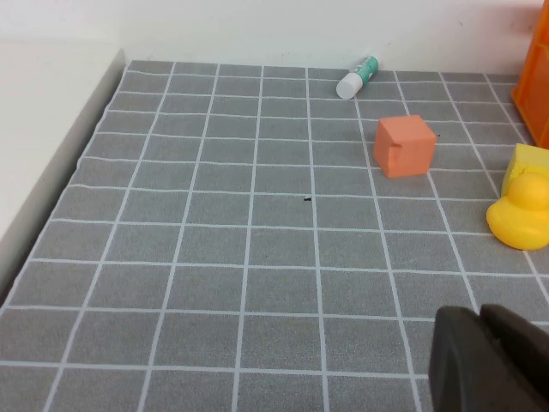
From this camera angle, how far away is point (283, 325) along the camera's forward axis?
0.325 meters

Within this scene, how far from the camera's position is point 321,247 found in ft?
1.243

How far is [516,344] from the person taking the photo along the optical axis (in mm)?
92

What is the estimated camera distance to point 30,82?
538 millimetres

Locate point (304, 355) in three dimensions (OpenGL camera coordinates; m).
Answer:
(0.020, -0.085, -0.309)

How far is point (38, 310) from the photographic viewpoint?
33.3 centimetres

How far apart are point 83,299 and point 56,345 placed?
36 mm

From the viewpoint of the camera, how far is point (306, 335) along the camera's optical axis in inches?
12.62

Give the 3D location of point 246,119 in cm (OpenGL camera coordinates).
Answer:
(-2.5, 9.2, -51.3)

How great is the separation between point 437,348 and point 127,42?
0.574 m

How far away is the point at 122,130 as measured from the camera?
496 millimetres

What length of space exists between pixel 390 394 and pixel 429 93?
0.367 m

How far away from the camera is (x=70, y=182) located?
0.435 m

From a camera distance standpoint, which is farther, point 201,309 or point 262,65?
point 262,65

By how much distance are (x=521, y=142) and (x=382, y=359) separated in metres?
0.290

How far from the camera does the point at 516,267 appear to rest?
0.366 m

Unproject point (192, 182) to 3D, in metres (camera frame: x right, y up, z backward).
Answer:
(-0.066, 0.026, -0.436)

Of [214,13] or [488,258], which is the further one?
[214,13]

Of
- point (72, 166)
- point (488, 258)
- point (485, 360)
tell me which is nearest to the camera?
point (485, 360)

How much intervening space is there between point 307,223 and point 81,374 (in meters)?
0.189

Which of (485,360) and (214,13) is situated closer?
(485,360)

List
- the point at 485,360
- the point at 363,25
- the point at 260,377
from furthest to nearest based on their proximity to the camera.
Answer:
the point at 363,25 > the point at 260,377 > the point at 485,360

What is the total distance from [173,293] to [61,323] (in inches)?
2.77
